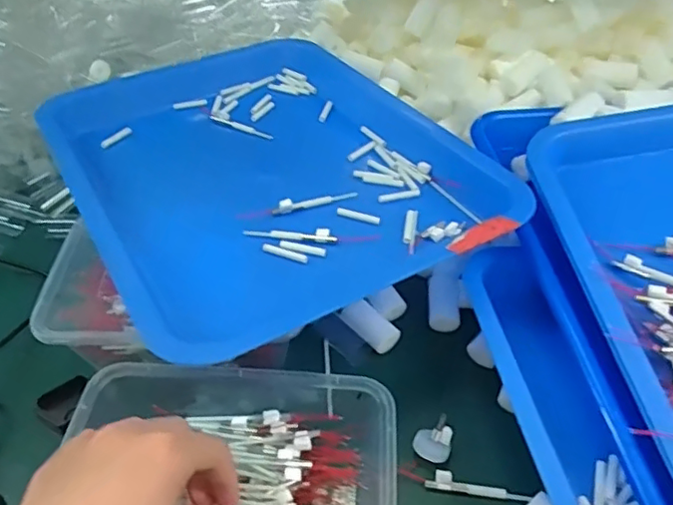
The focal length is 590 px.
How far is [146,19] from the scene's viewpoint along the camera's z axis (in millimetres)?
634

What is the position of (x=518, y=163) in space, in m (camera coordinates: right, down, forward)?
(0.135, -0.067, 0.450)

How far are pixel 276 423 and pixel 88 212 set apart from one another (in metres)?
0.18

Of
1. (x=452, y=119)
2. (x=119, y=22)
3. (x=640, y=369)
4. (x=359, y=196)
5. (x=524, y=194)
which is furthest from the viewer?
(x=119, y=22)

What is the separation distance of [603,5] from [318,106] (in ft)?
0.86

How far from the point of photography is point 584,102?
46.5 centimetres

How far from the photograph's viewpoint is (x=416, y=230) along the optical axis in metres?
0.40

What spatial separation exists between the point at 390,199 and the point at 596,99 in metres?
0.18

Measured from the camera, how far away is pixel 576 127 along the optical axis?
17.30 inches

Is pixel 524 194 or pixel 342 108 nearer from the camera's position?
pixel 524 194

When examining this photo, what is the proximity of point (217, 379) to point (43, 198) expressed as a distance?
26.9cm

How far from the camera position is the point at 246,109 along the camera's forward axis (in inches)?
20.78

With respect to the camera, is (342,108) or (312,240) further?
(342,108)

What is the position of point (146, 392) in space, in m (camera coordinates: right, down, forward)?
(-0.113, 0.083, 0.344)

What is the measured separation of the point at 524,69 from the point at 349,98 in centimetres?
15.0

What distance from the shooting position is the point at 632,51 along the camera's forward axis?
0.53 m

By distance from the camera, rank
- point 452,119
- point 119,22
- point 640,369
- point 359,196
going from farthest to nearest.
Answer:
1. point 119,22
2. point 452,119
3. point 359,196
4. point 640,369

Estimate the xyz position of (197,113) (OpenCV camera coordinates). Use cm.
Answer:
(-12.4, -12.4, 52.0)

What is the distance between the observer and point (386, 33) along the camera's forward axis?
1.837ft

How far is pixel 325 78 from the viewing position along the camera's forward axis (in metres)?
0.55

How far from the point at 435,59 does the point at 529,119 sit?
128mm

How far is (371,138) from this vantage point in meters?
0.49

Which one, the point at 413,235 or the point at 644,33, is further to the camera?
the point at 644,33
